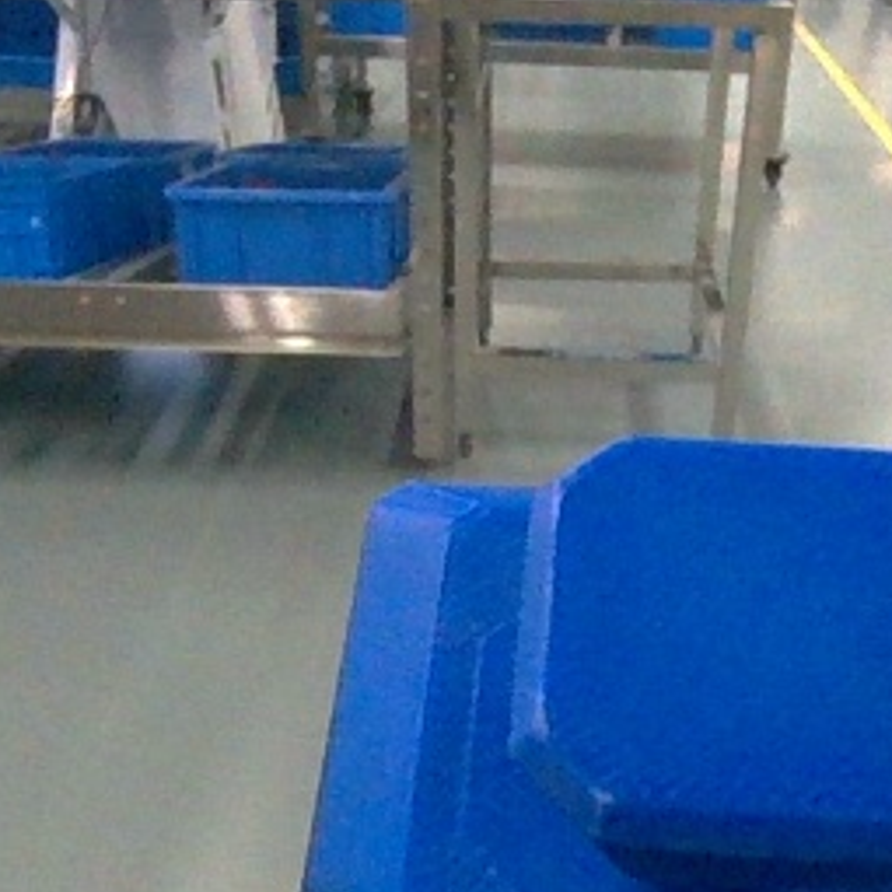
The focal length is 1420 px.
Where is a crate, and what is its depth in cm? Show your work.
Location: (320, 232)
Opposite edges: (176, 215), (407, 215)
Span in the image = 407 - 176 = 231 px
Actual span: about 35.1 cm
Depth = focal length * actual span / span in the image = 1420 * 35.1 / 231 = 215.8 cm
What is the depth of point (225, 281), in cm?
219.9
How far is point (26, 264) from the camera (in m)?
2.214
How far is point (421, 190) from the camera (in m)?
2.220
